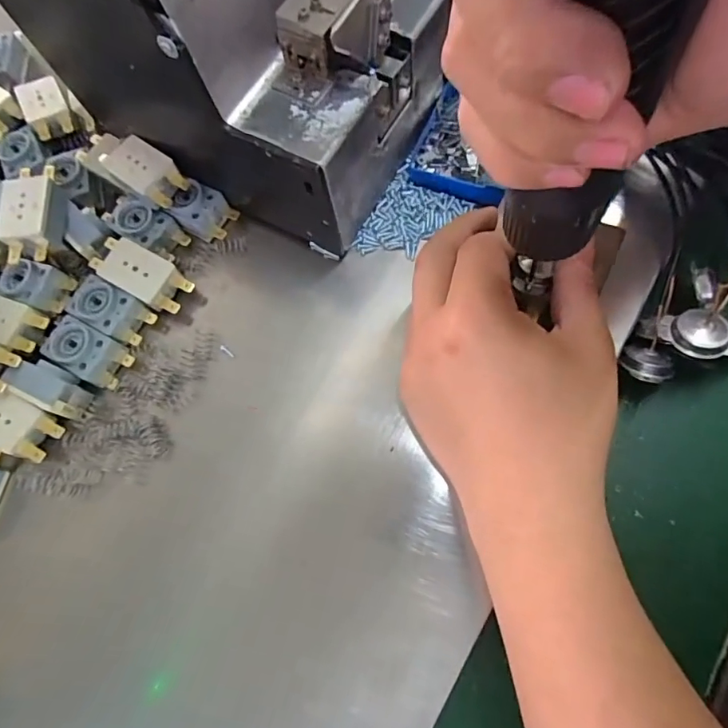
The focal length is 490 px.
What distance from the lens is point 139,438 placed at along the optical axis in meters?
0.266

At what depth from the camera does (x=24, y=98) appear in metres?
0.335

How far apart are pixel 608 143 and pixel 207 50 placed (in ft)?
0.564

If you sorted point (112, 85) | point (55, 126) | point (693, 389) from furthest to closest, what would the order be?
1. point (55, 126)
2. point (112, 85)
3. point (693, 389)

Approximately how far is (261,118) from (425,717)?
1.406 ft

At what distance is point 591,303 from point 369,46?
156 mm

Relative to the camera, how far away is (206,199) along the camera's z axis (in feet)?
0.968

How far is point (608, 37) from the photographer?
0.093 m

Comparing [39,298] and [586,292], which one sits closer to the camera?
[586,292]

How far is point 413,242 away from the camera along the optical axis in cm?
28.9

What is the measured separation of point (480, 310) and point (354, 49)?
14.0 cm

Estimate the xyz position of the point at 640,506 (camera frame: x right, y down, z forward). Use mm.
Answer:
(142, 73, 251)

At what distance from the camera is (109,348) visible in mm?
275

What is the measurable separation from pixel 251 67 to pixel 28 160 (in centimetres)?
19.1

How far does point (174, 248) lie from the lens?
0.301 m

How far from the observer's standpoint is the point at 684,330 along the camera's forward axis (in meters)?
0.244

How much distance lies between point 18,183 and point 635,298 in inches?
14.15

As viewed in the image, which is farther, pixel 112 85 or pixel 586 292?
pixel 112 85

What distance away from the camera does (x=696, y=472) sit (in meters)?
0.256

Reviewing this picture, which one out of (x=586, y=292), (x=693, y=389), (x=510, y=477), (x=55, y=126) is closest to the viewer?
(x=510, y=477)

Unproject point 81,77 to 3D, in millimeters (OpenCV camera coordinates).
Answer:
(-169, -171, 293)

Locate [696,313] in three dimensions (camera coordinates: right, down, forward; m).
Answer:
(0.166, -0.025, 0.245)

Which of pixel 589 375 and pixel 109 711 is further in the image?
pixel 109 711
